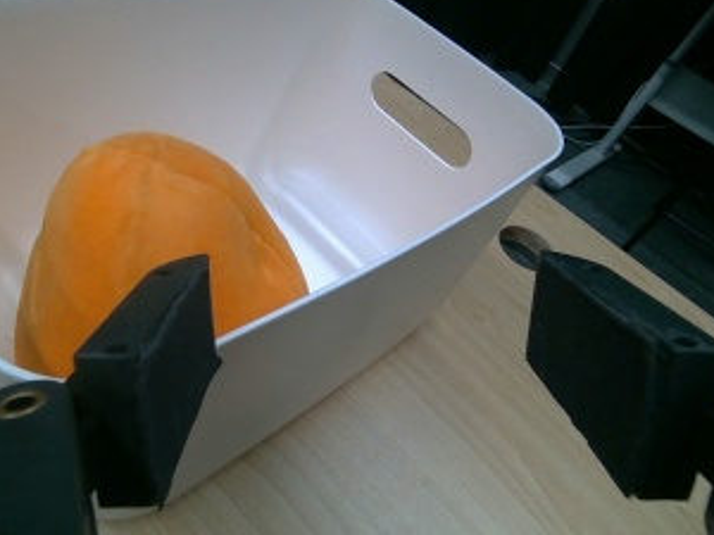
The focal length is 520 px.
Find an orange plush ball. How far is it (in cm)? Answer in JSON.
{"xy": [148, 250], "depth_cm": 15.1}
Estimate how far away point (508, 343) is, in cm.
34.9
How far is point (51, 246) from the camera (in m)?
0.16
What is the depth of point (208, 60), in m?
0.29
